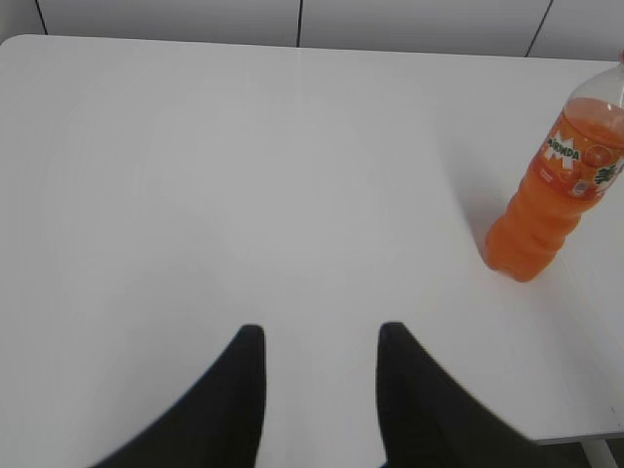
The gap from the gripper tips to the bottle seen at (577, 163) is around 31.8 centimeters.
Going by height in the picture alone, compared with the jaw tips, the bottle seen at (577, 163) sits higher.
